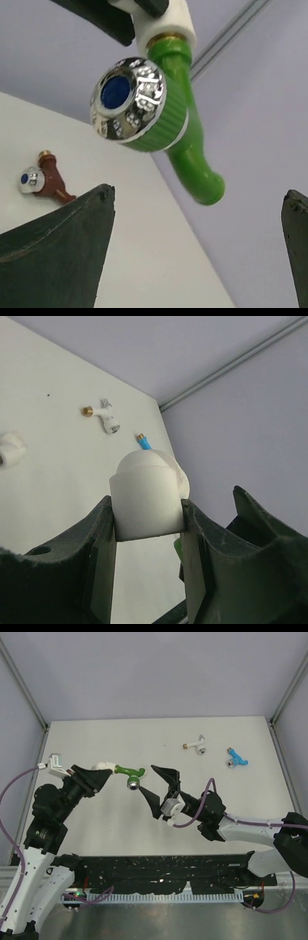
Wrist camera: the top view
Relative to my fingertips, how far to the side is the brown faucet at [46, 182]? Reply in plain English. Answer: That's 22.0 centimetres to the left.
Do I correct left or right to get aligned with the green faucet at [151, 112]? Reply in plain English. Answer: Hmm, left.
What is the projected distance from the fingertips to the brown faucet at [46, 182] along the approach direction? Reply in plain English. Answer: The brown faucet at [46, 182] is 19.3 centimetres ahead.
